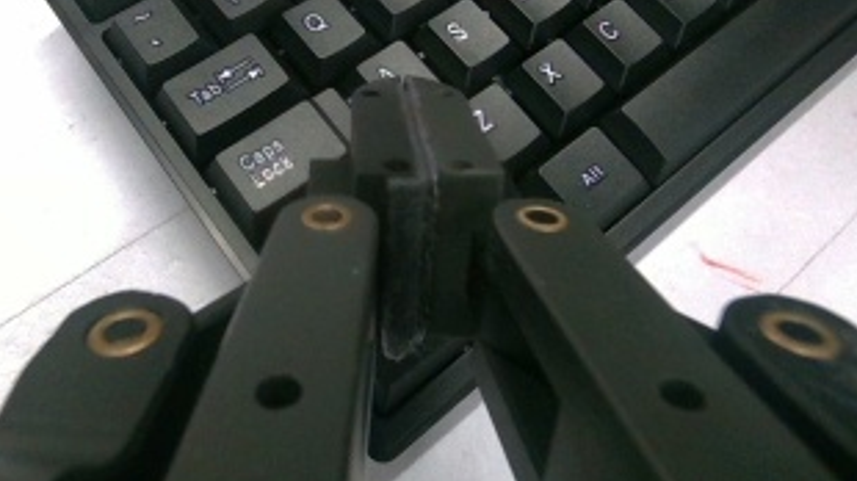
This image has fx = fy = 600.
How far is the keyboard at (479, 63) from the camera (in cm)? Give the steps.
Actual size ≈ 16.6 cm
Endpoints: (89, 63), (841, 63)
Size in pixels = 841 - 89 = 752 px
Depth = focal length · actual size / size in pixels = 600 · 16.6 / 752 = 13.2 cm
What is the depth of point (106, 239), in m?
0.13
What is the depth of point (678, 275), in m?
0.13
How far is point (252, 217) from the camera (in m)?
0.11
